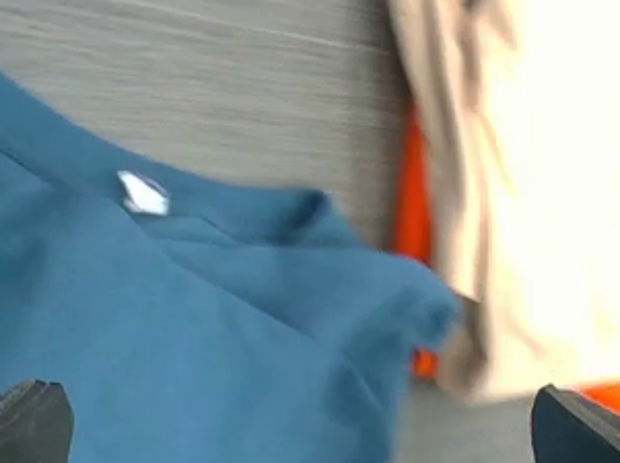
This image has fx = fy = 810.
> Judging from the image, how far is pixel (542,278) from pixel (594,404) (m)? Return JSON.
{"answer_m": 0.306}
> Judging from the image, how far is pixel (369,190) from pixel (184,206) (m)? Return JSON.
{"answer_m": 0.113}
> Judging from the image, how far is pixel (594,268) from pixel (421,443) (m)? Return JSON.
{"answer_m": 0.144}
